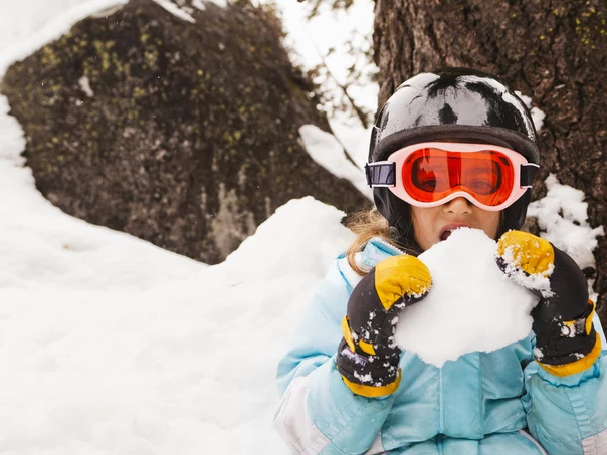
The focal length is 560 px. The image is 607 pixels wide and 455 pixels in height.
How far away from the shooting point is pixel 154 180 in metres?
6.04

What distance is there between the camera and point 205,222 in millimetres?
5968

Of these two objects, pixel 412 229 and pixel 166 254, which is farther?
pixel 166 254

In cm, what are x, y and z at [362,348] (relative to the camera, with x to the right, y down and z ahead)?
(17, 35, 164)

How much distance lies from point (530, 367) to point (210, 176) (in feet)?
15.1

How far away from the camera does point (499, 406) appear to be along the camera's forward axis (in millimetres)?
1942

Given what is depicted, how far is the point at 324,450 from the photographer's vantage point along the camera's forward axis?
71.5 inches

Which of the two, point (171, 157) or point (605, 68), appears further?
point (171, 157)

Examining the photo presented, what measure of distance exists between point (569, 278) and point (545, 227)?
111 cm

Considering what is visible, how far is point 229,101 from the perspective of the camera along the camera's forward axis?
633cm

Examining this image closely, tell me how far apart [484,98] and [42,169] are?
5612mm

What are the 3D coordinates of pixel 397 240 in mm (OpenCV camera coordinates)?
(373, 50, 2211)

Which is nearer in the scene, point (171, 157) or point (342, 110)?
point (171, 157)

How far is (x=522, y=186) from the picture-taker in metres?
2.07

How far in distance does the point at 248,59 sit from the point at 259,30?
2.39ft

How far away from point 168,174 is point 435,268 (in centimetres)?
482

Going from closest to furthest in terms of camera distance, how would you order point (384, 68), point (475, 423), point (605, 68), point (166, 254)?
point (475, 423) → point (605, 68) → point (384, 68) → point (166, 254)

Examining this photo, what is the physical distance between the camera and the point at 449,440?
73.8 inches

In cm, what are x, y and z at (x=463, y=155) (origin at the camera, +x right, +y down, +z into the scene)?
(58, -26, 201)

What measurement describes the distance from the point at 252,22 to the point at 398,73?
489cm

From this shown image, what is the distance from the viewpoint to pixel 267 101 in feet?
21.7

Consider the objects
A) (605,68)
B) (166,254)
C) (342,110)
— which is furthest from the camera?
(342,110)

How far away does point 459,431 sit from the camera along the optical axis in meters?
1.86
